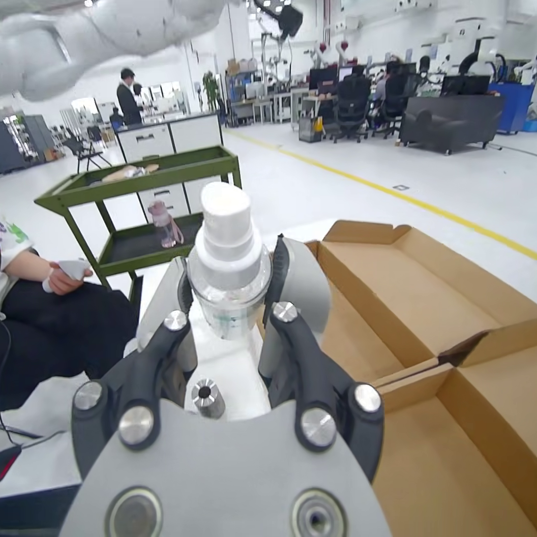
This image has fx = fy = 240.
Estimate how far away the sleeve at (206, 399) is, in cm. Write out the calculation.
True size ~ 3.7 cm
Opposite edges: (195, 406), (220, 393)
Size in pixels = sqrt((220 - 195)**2 + (406 - 393)**2) = 28 px
Distance = focal length * true size / size in pixels = 240 * 3.7 / 28 = 31.7 cm
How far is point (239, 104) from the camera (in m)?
5.560
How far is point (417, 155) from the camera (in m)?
2.824
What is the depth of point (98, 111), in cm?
488.3
